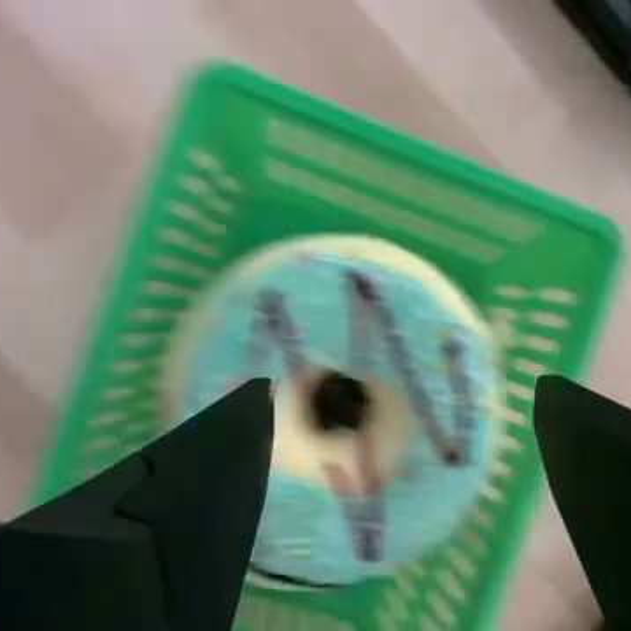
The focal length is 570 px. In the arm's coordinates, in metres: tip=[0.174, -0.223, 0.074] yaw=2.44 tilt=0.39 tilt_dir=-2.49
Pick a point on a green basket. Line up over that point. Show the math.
Green basket: pixel (279, 167)
Spot straight below the gripper: (399, 393)
Gap right in the picture ≈ -0.028 m
Gap up in the picture ≈ 0.053 m
Picture right, in the arm's axes = (cos(yaw), sin(yaw)) = (cos(2.44), sin(2.44)) = (-0.764, 0.645)
Picture up, in the arm's axes = (-sin(yaw), cos(yaw)) = (-0.645, -0.764)
Move = gap right × picture right + gap up × picture up = -0.028 × (-0.764, 0.645) + 0.053 × (-0.645, -0.764) = (-0.013, -0.059) m
New position = tip + move = (0.174, -0.223) + (-0.013, -0.059) = (0.161, -0.282) m
Length of the move = √((-0.013)² + (-0.059)²) = 0.060 m
Lined up already (within 0.02 m)? 0.060 ≥ 0.02, so no
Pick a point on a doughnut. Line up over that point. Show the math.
Doughnut: pixel (333, 316)
Spot straight below the gripper: (399, 393)
Gap right in the picture ≈ -0.015 m
Gap up in the picture ≈ 0.018 m
Picture right, in the arm's axes = (cos(yaw), sin(yaw)) = (cos(2.44), sin(2.44)) = (-0.764, 0.645)
Picture up, in the arm's axes = (-sin(yaw), cos(yaw)) = (-0.645, -0.764)
Move = gap right × picture right + gap up × picture up = -0.015 × (-0.764, 0.645) + 0.018 × (-0.645, -0.764) = (0.000, -0.023) m
New position = tip + move = (0.174, -0.223) + (0.000, -0.023) = (0.174, -0.246) m
Length of the move = √(0.000² + (-0.023)²) = 0.023 m
Lined up already (within 0.02 m)? 0.023 ≥ 0.02, so no
